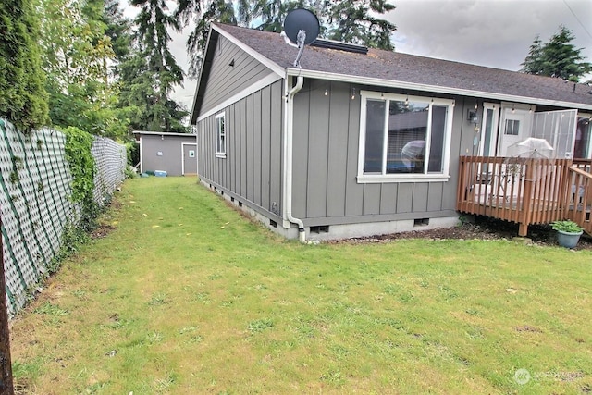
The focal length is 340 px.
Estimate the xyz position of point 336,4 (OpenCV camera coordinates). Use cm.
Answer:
(276, -1328, 2303)

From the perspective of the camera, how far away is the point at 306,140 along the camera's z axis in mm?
5297

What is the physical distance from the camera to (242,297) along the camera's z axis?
331 cm

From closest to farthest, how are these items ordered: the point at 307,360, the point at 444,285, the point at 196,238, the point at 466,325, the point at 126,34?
the point at 307,360 < the point at 466,325 < the point at 444,285 < the point at 196,238 < the point at 126,34

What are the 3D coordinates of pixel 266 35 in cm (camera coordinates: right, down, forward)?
(-71, -394, 816)

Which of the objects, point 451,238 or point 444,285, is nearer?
point 444,285

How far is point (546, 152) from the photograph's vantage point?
5625 mm

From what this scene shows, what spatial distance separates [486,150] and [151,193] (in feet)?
30.7

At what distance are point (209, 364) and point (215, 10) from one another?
2458 centimetres

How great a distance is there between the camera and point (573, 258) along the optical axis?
4.83 m

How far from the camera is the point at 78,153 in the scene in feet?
16.9

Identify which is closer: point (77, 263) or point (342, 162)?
point (77, 263)

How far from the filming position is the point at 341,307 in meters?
3.12

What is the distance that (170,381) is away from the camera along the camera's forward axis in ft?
6.86

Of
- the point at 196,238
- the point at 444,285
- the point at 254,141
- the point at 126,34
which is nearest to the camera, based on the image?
the point at 444,285

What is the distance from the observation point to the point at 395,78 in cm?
571

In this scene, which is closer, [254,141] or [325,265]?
[325,265]

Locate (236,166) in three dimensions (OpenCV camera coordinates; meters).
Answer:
(-1.48, -0.76, 8.31)

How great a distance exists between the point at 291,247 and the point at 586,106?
7.09 meters

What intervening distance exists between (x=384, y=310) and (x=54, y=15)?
28.0 ft

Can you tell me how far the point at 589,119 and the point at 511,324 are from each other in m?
7.61

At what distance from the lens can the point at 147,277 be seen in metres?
3.77

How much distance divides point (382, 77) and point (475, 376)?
4594 millimetres
